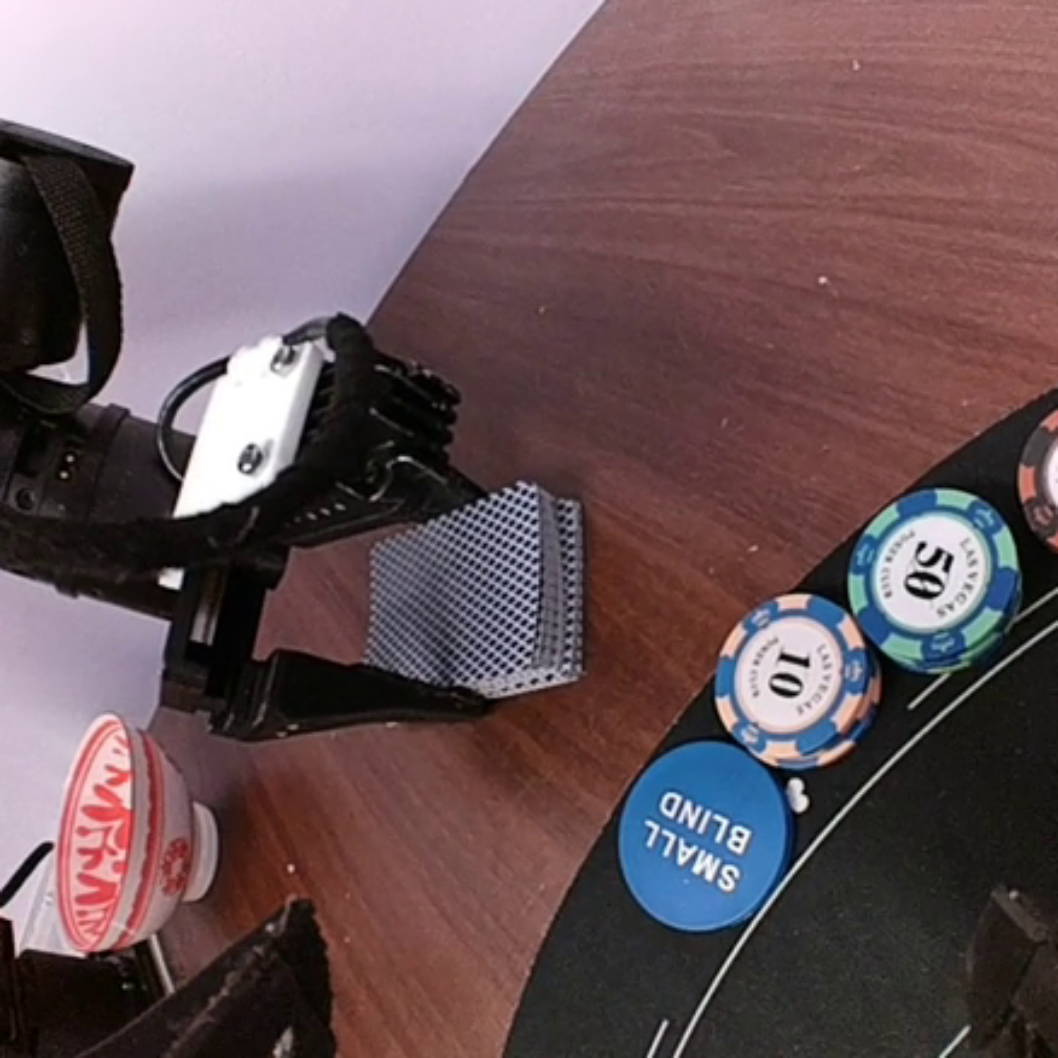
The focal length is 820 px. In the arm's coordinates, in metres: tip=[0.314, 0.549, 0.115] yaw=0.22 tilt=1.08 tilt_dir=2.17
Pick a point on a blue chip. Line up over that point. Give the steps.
Blue chip: pixel (704, 817)
Spot straight below the gripper: (900, 948)
Error right in the picture ~ -0.045 m
Error up in the picture ~ 0.037 m
Picture right, in the arm's axes = (cos(yaw), sin(yaw)) = (cos(0.22), sin(0.22)) = (0.976, 0.218)
Picture up, in the arm's axes = (-sin(yaw), cos(yaw)) = (-0.218, 0.976)
Move = error right * picture right + error up * picture up = -0.045 * (0.976, 0.218) + 0.037 * (-0.218, 0.976) = (-0.052, 0.026) m
Target = tip + move = (0.314, 0.549) + (-0.052, 0.026) = (0.262, 0.575) m
Distance to move = sqrt((-0.052)**2 + 0.026**2) = 0.058 m
Lined up to begin with (within 0.02 m)? 0.058 >= 0.02, so no
